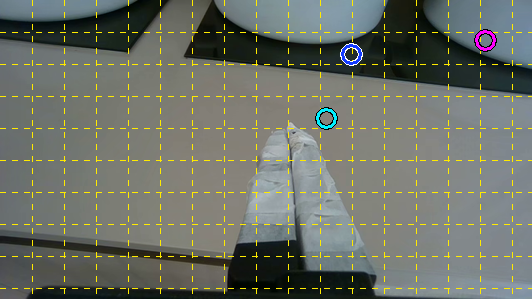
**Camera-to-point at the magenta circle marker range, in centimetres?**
31.8 centimeters.

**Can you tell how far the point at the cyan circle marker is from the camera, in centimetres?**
26.1 centimeters.

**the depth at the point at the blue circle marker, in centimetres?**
32.5 centimeters.

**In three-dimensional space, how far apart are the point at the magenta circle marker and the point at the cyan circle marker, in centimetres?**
23.6 centimeters.

